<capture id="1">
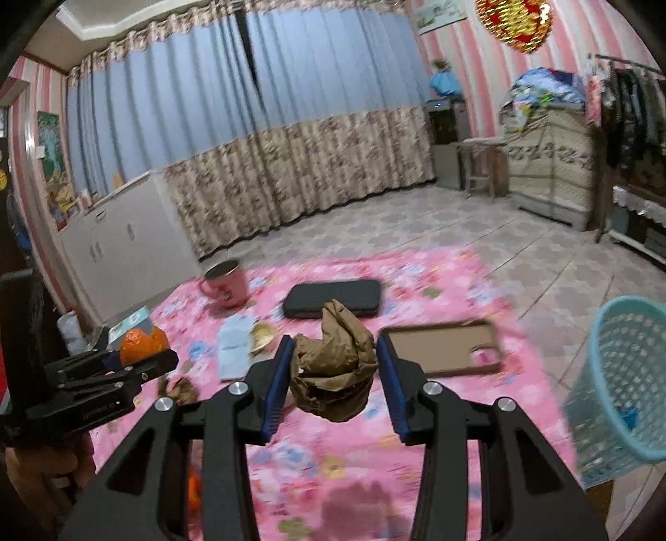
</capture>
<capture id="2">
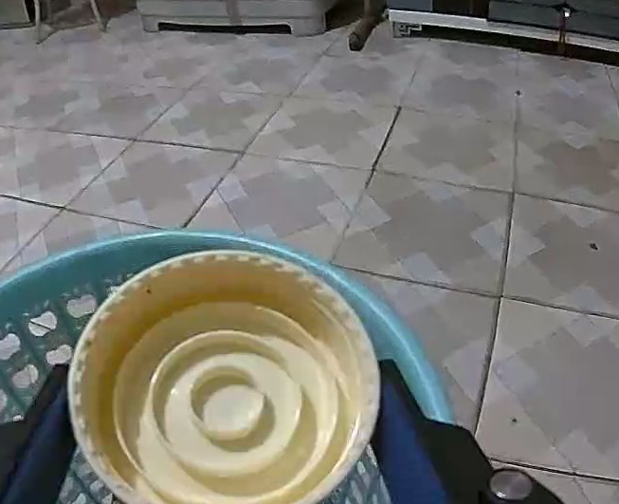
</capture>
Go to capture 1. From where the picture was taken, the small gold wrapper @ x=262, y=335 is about one foot away.
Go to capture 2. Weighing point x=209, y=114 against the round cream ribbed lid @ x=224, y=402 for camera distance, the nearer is the round cream ribbed lid @ x=224, y=402.
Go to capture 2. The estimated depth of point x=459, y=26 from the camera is six feet.
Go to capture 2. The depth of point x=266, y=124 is five feet.
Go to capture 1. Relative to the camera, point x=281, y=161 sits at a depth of seven feet.
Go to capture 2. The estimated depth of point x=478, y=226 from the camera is four feet.
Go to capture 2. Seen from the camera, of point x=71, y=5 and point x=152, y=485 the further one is point x=71, y=5.
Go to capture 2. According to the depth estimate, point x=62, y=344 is one foot from the camera.
